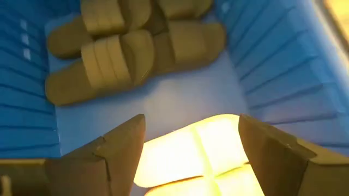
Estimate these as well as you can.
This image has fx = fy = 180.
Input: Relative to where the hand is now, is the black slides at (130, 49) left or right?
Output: The black slides at (130, 49)? left.
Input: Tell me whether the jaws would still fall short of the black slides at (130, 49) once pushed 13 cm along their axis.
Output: Yes
